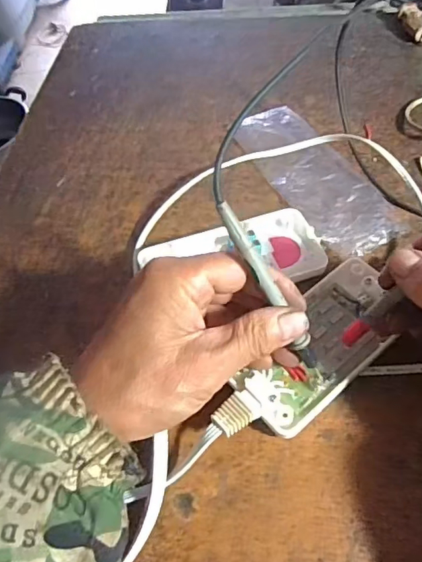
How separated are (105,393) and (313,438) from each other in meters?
0.131

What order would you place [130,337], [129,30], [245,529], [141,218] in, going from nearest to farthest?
[130,337]
[245,529]
[141,218]
[129,30]

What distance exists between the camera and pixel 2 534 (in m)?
0.207

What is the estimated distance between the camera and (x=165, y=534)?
0.898 feet

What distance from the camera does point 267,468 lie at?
287 mm

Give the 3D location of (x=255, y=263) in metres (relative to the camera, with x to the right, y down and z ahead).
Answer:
(0.023, -0.009, 0.258)

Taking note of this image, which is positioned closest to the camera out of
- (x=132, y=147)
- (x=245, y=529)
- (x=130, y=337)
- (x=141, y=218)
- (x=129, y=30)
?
(x=130, y=337)

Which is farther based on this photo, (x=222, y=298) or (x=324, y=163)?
(x=324, y=163)

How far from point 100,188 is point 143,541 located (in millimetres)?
279

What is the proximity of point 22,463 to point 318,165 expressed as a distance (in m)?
0.312

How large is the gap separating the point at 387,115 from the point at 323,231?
0.160 meters

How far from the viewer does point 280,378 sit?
11.91 inches

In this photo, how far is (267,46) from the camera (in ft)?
1.740

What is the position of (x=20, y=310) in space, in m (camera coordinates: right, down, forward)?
(-0.136, 0.021, 0.367)

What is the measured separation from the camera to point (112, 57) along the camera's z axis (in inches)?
21.62

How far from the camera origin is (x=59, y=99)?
511 mm

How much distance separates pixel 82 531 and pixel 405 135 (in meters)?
0.390

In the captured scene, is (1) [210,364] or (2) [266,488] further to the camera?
(2) [266,488]

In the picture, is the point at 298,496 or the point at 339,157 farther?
the point at 339,157

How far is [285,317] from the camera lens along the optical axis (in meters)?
0.262

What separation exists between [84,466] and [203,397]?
6.1cm

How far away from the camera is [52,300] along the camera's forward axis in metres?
0.370

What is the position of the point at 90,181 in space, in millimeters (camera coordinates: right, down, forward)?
(-104, -87, 440)
